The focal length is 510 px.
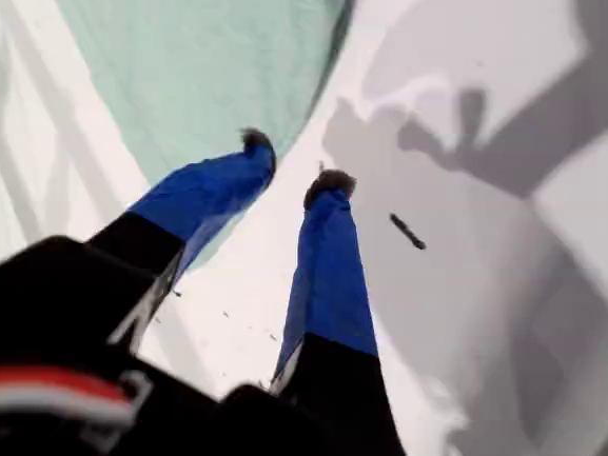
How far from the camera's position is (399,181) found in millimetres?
213

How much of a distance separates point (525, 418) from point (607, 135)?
10.4cm

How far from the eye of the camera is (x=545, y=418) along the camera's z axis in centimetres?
18.4

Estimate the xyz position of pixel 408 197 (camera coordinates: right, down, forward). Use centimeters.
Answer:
(4.3, -1.2, 21.1)

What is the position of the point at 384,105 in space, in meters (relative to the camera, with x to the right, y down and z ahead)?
(0.033, -0.050, 0.212)

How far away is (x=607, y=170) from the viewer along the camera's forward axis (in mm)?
157

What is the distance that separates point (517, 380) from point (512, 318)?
0.024 meters

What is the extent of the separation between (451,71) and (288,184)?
103 millimetres

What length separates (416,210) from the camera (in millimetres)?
209

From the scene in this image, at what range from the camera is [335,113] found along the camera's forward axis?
232mm

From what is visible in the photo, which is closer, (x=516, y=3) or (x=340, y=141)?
(x=516, y=3)

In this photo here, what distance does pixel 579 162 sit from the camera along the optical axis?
163mm

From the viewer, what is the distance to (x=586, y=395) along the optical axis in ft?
0.565

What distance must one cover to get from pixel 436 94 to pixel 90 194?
0.350m

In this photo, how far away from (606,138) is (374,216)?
0.309 feet

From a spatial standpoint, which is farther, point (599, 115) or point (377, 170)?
point (377, 170)

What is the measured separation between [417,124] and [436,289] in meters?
0.066

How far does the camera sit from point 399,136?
209 millimetres

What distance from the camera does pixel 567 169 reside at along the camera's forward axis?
0.542 ft

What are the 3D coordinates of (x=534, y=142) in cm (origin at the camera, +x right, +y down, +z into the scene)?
(7.6, -2.8, 17.1)
